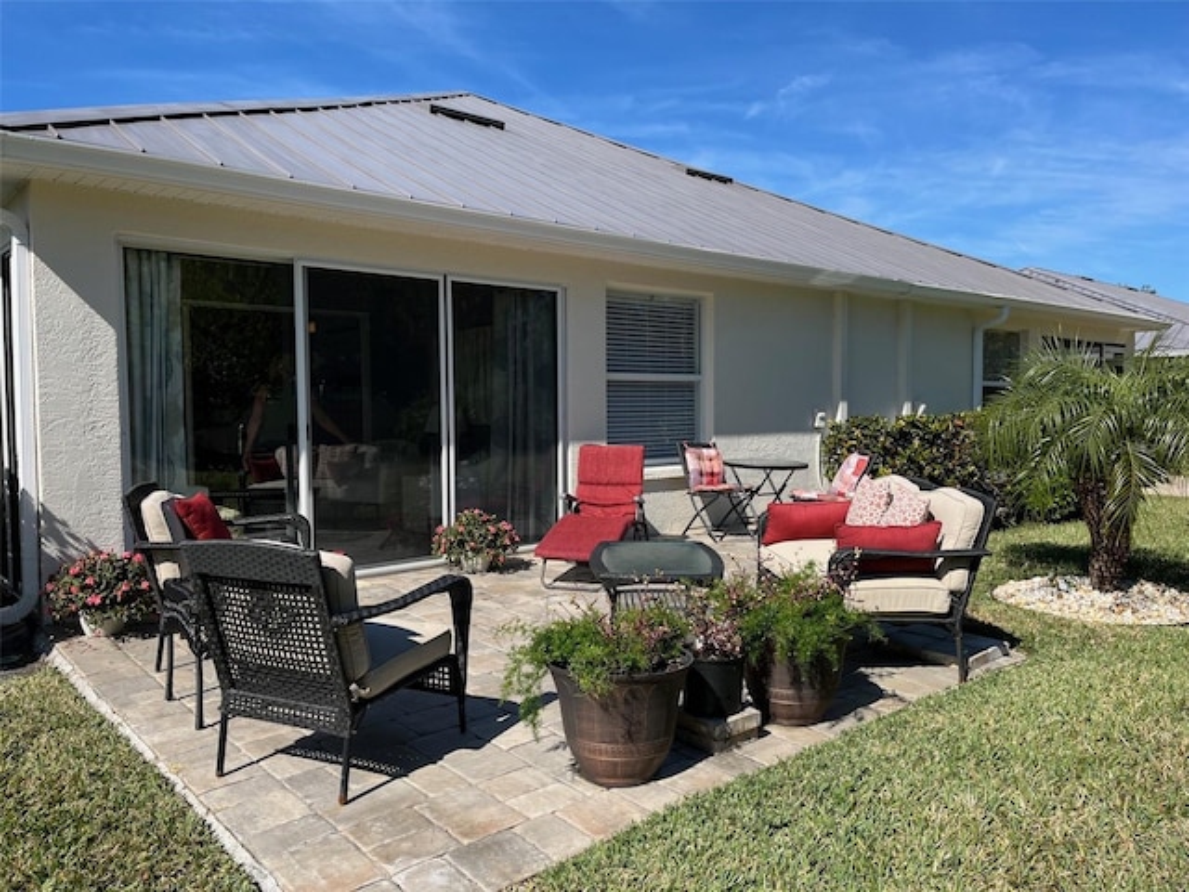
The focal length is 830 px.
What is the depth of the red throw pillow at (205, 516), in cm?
429.3
